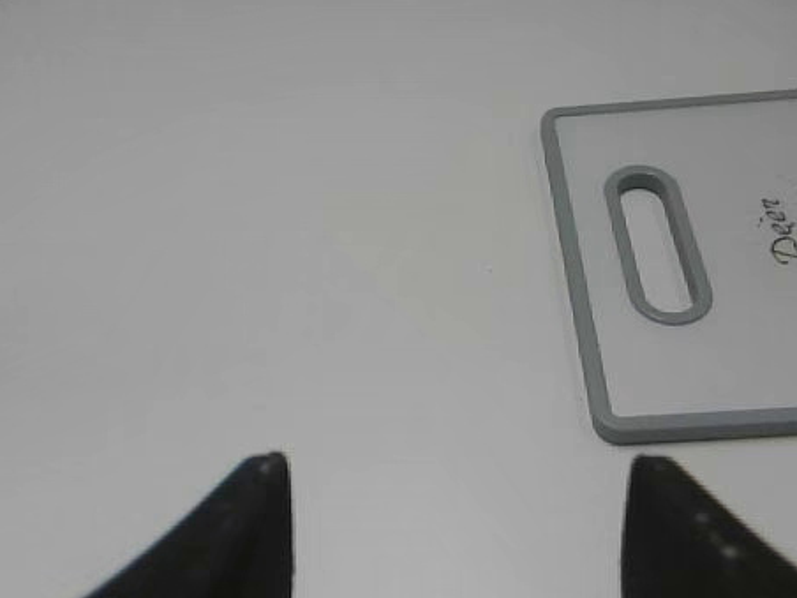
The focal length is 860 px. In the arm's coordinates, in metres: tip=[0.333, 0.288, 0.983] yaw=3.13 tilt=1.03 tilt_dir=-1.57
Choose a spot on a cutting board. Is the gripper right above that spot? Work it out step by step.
Cutting board: pixel (771, 281)
Spot straight below the gripper: below the image
Gap right in the image ≈ 0.154 m
Gap up in the image ≈ 0.222 m
Image right, in the arm's axes = (cos(yaw), sin(yaw)) = (cos(3.13), sin(3.13)) = (-1.000, 0.012)
Image up, in the arm's axes = (-sin(yaw), cos(yaw)) = (-0.012, -1.000)
Move = gap right × image right + gap up × image up = 0.154 × (-1.000, 0.012) + 0.222 × (-0.012, -1.000) = (-0.157, -0.220) m
Goal = tip + move = (0.333, 0.288) + (-0.157, -0.220) = (0.176, 0.068) m
Length of the move = √((-0.157)² + (-0.220)²) = 0.270 m
Lined up (within 0.02 m)? 0.270 ≥ 0.02, so no
